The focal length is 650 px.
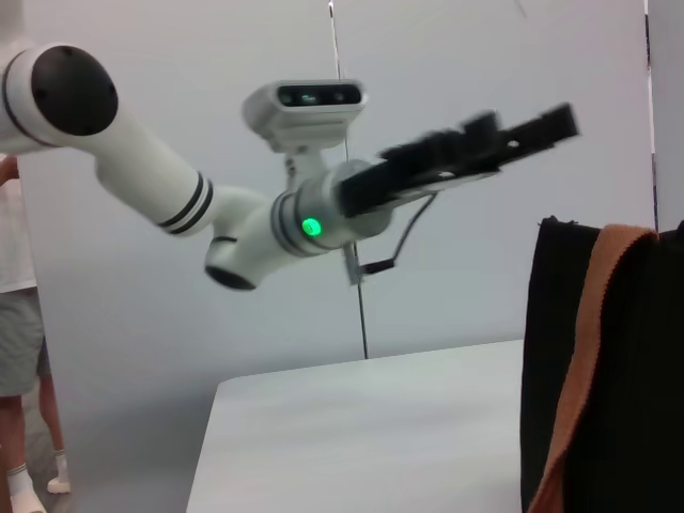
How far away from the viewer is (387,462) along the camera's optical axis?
529mm

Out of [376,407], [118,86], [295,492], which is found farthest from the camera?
[118,86]

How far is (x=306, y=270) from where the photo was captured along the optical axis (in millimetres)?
836

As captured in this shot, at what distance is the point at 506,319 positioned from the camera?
0.878 meters

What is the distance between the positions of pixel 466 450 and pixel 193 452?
0.431 metres

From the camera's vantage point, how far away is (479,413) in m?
0.618

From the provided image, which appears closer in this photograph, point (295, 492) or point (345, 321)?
point (295, 492)

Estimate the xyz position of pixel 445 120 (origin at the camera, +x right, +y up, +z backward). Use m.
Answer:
(0.124, 0.178, -0.838)

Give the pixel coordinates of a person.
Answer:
(16, 354)

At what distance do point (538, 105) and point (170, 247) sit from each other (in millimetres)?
507

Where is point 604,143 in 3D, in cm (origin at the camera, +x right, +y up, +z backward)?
(34.0, 15.3, -87.0)

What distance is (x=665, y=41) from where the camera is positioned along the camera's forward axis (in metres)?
0.840

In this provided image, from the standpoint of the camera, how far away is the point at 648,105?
87.2cm

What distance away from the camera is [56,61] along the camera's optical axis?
16.45 inches

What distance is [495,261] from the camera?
86.8 cm

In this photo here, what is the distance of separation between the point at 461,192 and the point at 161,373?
44.9 cm

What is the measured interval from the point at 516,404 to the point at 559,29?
501 millimetres

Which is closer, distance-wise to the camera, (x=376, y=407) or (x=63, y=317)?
(x=376, y=407)
